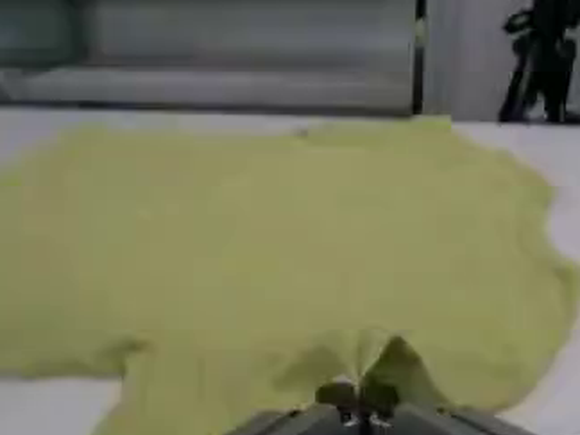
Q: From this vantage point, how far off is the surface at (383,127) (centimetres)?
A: 66.0
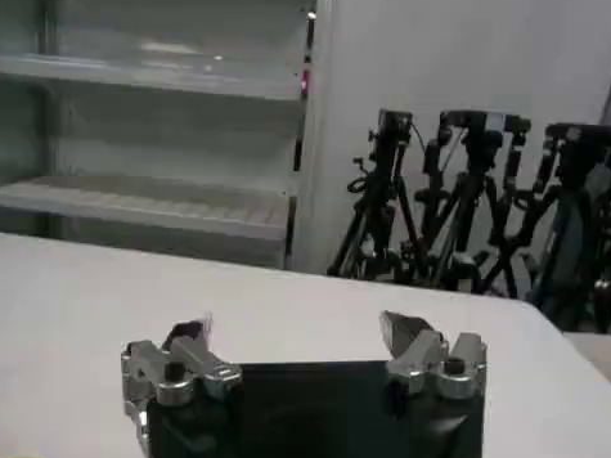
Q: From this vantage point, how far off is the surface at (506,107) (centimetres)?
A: 155.9
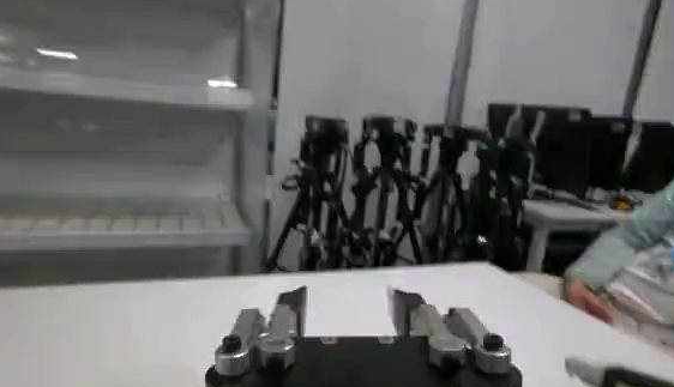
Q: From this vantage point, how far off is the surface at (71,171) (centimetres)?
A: 121.2
